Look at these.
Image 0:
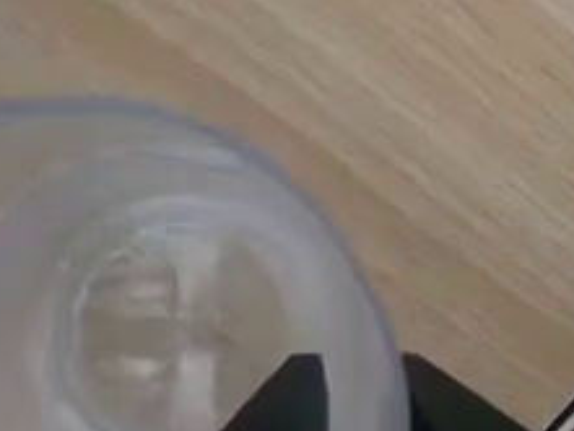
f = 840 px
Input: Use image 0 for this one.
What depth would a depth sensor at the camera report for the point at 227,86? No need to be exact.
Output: 18 cm
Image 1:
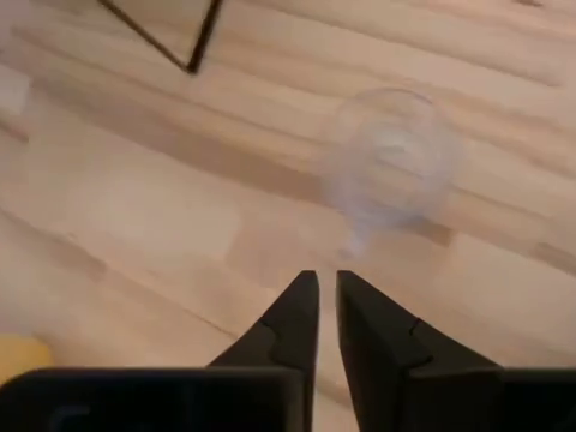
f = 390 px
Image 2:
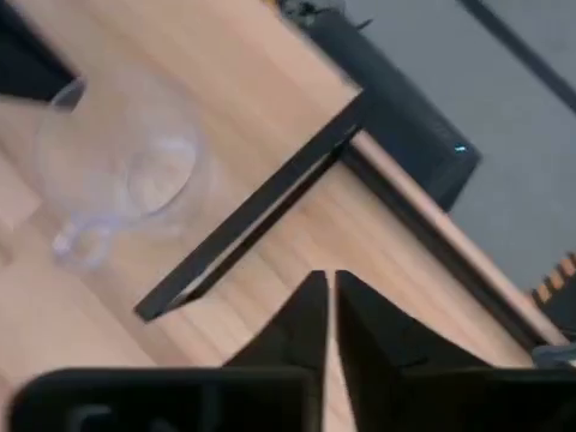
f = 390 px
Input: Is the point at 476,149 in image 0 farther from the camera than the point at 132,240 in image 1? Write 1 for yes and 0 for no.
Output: 0
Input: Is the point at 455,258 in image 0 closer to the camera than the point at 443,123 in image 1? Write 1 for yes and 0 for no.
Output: 1
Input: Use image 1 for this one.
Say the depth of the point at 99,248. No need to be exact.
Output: 36 cm
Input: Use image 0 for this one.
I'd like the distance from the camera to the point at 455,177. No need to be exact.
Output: 17 cm
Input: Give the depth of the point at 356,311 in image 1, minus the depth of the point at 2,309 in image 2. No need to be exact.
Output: -30 cm
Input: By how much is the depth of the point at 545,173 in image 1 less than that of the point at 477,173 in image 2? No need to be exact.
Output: 113 cm
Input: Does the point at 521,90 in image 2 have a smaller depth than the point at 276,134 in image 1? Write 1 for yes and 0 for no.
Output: 0
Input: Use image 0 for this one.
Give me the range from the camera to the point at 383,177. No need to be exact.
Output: 17 cm
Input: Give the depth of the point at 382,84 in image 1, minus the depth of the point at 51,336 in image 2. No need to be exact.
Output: -8 cm
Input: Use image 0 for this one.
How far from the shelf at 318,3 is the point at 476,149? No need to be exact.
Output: 4 cm
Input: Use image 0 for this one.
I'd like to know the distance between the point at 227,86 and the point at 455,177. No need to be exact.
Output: 5 cm
